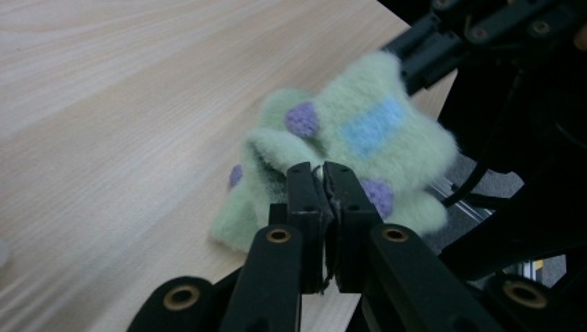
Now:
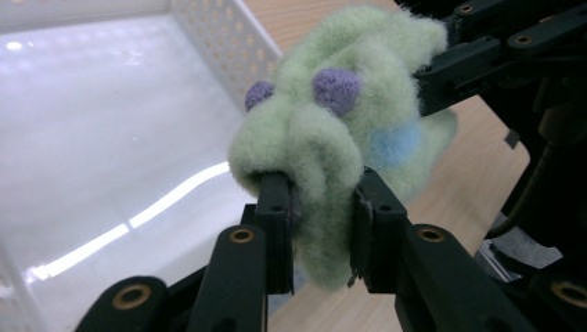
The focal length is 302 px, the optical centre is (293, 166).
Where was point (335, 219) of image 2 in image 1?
moved
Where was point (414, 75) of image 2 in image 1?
moved
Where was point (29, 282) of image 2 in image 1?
out of view
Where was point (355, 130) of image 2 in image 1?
moved
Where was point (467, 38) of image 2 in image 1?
moved
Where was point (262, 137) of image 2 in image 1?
moved
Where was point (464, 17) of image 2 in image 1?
moved
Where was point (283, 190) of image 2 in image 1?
on the gripper
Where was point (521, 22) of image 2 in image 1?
moved
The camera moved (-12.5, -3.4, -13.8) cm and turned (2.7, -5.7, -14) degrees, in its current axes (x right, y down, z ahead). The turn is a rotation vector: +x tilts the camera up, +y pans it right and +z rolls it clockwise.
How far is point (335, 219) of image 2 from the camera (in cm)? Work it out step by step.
Match in image 1: it moved, so can't triangulate
Depth ≈ 9.1 cm
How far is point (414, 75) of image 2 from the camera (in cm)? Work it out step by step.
Match in image 1: it moved, so can't triangulate
Depth ≈ 10.3 cm
